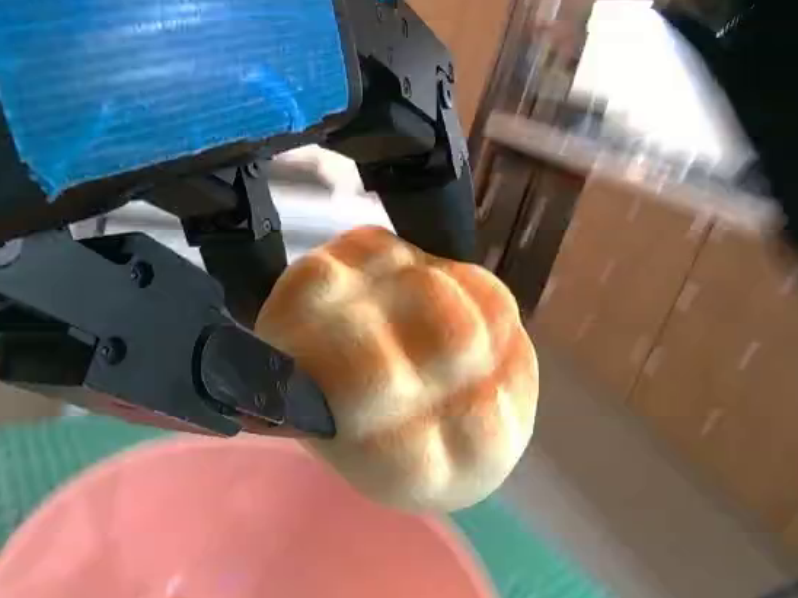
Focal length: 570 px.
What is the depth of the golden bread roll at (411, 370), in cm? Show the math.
True size ≈ 7.5 cm
Endpoints: (346, 233), (474, 503)
Apparent size = √((474 − 346)² + (503 − 233)²) = 299 px
Depth = focal length × true size ÷ apparent size = 570 × 7.5 ÷ 299 = 14.3 cm
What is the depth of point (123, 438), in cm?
42.1
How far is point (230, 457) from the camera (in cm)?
28.6
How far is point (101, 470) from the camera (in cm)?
24.5
